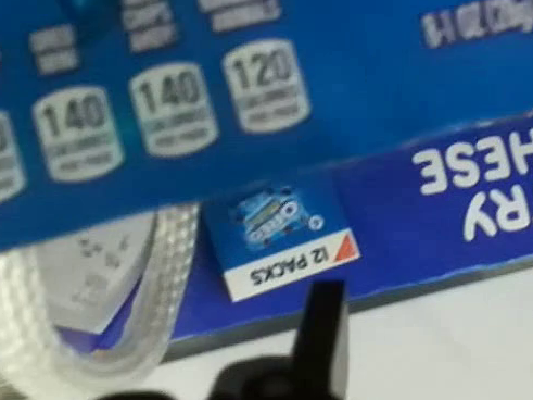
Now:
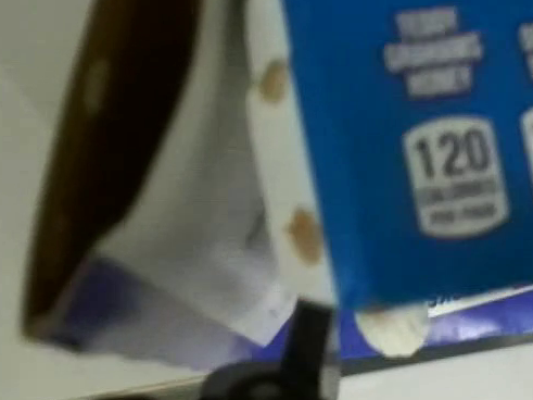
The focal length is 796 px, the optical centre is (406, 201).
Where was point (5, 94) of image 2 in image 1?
out of view
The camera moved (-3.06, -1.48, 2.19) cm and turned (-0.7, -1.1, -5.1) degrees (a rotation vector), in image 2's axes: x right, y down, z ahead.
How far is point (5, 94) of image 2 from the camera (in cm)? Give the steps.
Match in image 1: out of view, so can't triangulate
Estimated depth: about 27.2 cm
